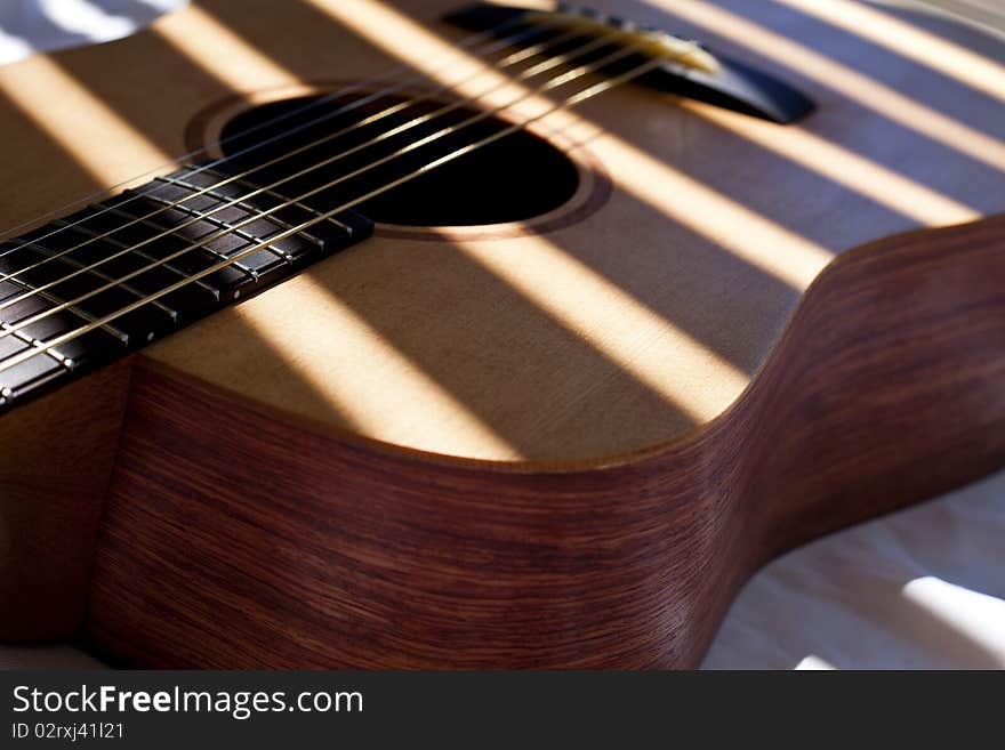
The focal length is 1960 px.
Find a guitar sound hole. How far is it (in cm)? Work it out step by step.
Position in the image: (369, 142)
Edge pixels: (222, 135), (578, 183)
Size in pixels = √((578 - 222)² + (183 - 135)²) = 359 px
True size ≈ 10.7 cm
Distance = focal length × true size / size in pixels = 1960 × 10.7 / 359 = 58.4 cm
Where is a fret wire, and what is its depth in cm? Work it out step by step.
Position in the image: (106, 279)
Edge pixels: (31, 242), (177, 314)
Size in pixels = √((177 - 31)² + (314 - 242)²) = 163 px
True size ≈ 3.9 cm
Distance = focal length × true size / size in pixels = 1960 × 3.9 / 163 = 46.9 cm
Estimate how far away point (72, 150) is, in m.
0.53
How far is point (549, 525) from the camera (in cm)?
45.1
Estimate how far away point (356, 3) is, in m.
0.65
